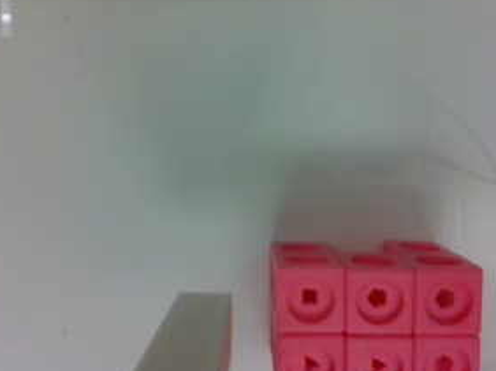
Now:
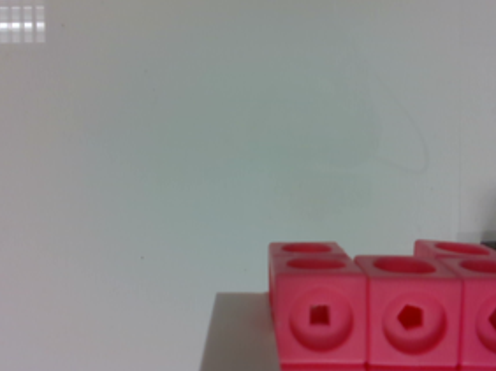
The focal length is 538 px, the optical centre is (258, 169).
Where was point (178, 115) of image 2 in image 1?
[126, 96]
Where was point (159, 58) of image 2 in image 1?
[90, 2]
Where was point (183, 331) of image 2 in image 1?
out of view
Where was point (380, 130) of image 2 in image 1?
[463, 113]
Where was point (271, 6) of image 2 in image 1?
out of view
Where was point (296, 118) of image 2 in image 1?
[323, 97]
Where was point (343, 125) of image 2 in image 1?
[402, 106]
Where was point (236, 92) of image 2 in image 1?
[222, 55]
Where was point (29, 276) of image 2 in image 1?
out of view
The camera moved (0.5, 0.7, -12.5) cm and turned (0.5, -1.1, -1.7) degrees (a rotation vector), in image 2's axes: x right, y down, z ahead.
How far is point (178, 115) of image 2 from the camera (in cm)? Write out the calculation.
Match in image 1: (126, 96)
Lens distortion: small
Corrected for the turn = (126, 96) rotated by (-0.5, 1.1, 1.7) degrees = (139, 97)
Disparity in x = 139 - 178 = -39 px
Pixels from centre = 139 - 258 = -119 px
Depth = (focal length · move right - pixels from centre · move ahead) / disparity = (538 · 0.5 - (-119) · (-12.5)) / (-39) = (269 - 1487.5) / (-39) = -1218.5 / (-39) = 31.2 cm
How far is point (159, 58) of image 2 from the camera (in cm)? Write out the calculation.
Match in image 1: (90, 2)
Lens distortion: small
Corrected for the turn = (90, 2) rotated by (-0.5, 1.1, 1.7) degrees = (107, 3)
Disparity in y = 3 - 58 = -55 px
Pixels from centre = 3 - 169 = -166 px
Depth = (focal length · move down - pixels from centre · move ahead) / disparity = (538 · 0.7 - (-166) · (-12.5)) / (-55) = (376.6 - 2075) / (-55) = -1698.4 / (-55) = 30.9 cm
